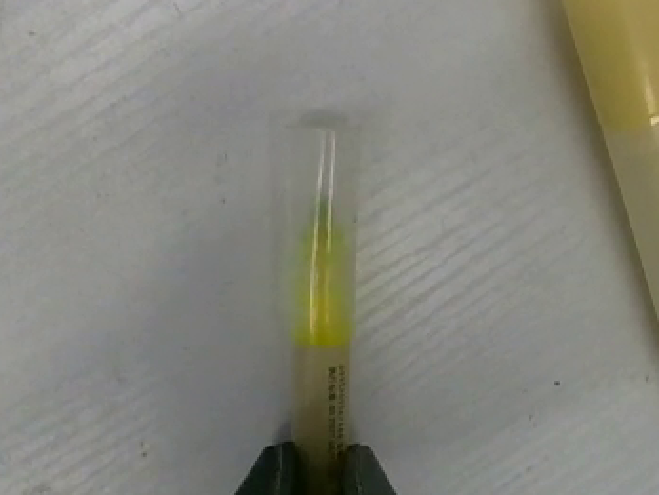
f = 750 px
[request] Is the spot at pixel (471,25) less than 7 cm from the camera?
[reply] no
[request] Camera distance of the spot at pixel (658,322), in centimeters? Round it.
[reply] about 15 cm
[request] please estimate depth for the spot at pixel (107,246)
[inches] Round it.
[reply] about 5 in
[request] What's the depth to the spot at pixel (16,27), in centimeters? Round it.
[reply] about 13 cm
